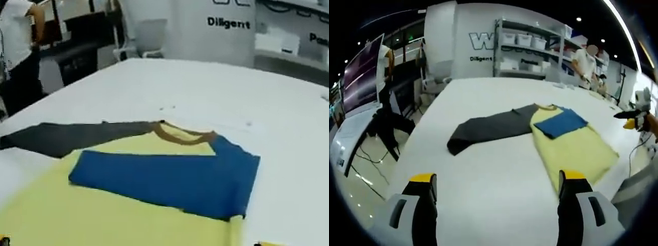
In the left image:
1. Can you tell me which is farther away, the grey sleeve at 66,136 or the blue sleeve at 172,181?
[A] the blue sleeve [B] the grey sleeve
[B] the grey sleeve
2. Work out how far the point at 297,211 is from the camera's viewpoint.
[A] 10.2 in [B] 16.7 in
[A] 10.2 in
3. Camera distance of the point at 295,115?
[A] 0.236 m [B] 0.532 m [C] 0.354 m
[B] 0.532 m
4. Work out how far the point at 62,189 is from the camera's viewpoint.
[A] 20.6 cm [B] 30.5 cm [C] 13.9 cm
[B] 30.5 cm
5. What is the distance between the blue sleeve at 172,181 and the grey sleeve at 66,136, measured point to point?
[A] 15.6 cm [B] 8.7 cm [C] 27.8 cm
[C] 27.8 cm
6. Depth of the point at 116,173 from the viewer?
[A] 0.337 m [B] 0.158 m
[A] 0.337 m
